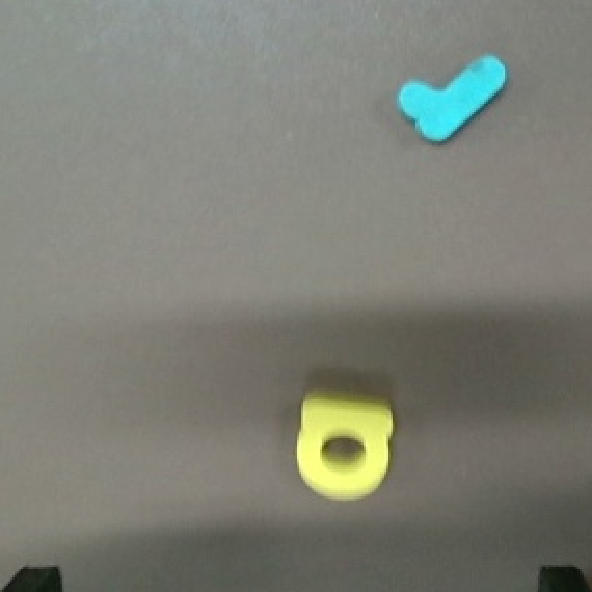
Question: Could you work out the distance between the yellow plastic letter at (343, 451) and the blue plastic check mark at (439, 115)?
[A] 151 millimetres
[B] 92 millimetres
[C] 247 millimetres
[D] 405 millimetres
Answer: [B]

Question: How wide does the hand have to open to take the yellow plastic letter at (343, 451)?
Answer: 24 millimetres

